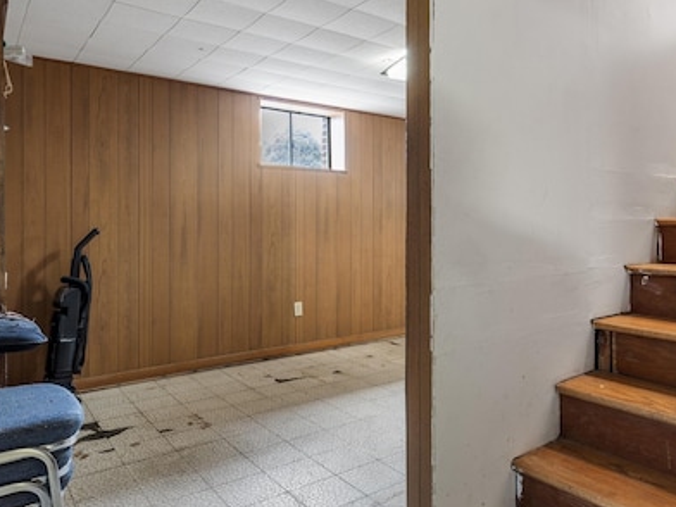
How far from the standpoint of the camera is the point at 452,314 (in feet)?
4.30

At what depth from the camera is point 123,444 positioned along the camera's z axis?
3.12m

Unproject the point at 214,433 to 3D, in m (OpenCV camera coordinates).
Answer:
(-0.72, 1.07, 3.21)

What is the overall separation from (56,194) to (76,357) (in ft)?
4.17

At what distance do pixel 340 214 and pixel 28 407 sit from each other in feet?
13.1

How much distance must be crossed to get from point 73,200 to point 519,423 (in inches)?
146

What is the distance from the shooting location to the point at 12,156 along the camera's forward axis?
383 centimetres

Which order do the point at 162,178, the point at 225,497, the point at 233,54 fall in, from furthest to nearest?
the point at 162,178, the point at 233,54, the point at 225,497

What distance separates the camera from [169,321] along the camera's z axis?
446 centimetres

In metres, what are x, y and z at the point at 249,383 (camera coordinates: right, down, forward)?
(-0.68, 1.02, 4.19)

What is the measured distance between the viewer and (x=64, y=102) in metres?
3.96

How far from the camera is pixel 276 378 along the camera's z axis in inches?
170

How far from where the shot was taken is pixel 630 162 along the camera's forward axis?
1758mm

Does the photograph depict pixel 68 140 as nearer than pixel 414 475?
No

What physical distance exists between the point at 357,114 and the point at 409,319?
14.3 ft

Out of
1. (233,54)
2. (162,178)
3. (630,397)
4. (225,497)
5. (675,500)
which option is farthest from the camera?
(162,178)

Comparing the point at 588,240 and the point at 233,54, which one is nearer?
the point at 588,240

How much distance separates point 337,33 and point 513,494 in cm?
285

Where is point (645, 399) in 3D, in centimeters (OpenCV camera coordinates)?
(89, 42, 139)

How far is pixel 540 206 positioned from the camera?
1.47m

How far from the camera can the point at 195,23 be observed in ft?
10.3

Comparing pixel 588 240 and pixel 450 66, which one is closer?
pixel 450 66

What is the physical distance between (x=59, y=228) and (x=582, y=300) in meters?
3.76
